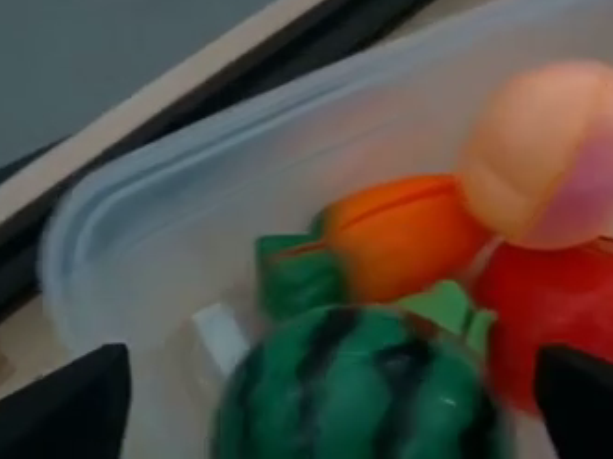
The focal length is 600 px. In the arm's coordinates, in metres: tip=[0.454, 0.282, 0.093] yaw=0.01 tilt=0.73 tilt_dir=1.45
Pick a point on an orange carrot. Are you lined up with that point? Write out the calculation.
Orange carrot: pixel (400, 237)
Where the gripper would land if lowered vertically: (339, 379)
Gap right in the picture ≈ 0.030 m
Gap up in the picture ≈ 0.052 m
Picture right, in the arm's axes = (cos(yaw), sin(yaw)) = (cos(0.01), sin(0.01)) = (1.000, 0.010)
Picture up, in the arm's axes = (-sin(yaw), cos(yaw)) = (-0.010, 1.000)
Move = gap right × picture right + gap up × picture up = 0.030 × (1.000, 0.010) + 0.052 × (-0.010, 1.000) = (0.029, 0.052) m
Goal = tip + move = (0.454, 0.282) + (0.029, 0.052) = (0.483, 0.334) m
Length of the move = √(0.029² + 0.052²) = 0.060 m
Lined up (within 0.02 m)? 0.060 ≥ 0.02, so no
